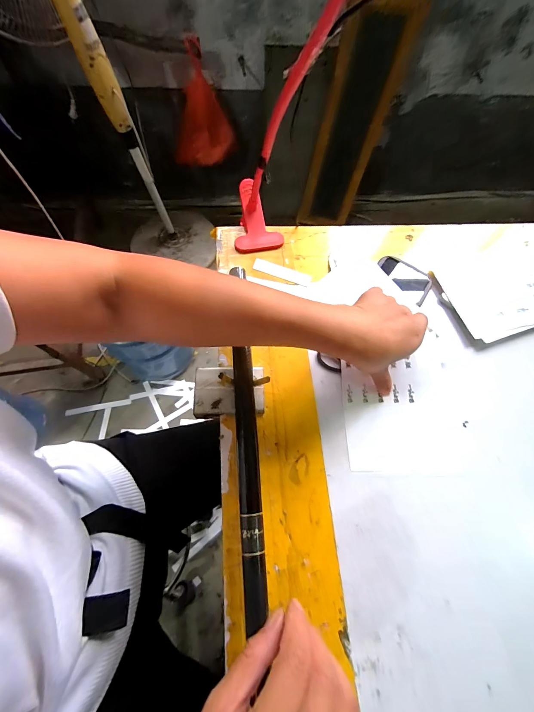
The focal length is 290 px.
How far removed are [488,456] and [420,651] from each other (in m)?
0.20

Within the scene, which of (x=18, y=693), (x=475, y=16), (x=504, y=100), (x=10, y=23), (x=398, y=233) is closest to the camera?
(x=18, y=693)

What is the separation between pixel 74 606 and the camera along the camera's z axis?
24.5 centimetres

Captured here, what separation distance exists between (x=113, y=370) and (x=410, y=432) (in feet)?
3.34

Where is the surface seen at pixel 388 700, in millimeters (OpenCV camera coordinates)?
(104, 293, 243)

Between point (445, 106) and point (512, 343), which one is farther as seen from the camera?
point (445, 106)

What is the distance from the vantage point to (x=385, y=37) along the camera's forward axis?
0.92 metres

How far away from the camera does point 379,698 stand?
244 millimetres

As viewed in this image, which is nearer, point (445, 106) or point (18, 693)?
point (18, 693)

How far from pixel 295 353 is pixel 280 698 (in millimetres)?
286

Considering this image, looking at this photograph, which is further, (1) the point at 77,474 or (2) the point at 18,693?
(1) the point at 77,474

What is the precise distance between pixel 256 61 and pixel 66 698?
1492 millimetres

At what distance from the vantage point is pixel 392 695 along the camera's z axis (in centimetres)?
24.4

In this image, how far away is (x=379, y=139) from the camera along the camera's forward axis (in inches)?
47.76

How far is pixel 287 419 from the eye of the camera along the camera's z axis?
0.33 meters

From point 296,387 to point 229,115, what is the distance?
1.24 meters

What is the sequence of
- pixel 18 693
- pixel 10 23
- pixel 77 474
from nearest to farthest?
pixel 18 693
pixel 77 474
pixel 10 23

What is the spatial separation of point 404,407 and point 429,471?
7.3cm

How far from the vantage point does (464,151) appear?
127.8cm

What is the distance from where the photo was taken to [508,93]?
107.9 cm

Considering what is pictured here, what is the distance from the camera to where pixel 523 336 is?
0.39 m

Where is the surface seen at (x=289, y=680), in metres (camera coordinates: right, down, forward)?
(0.012, 0.178, 0.157)

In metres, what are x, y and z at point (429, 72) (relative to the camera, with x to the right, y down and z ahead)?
(0.584, -1.019, 1.024)
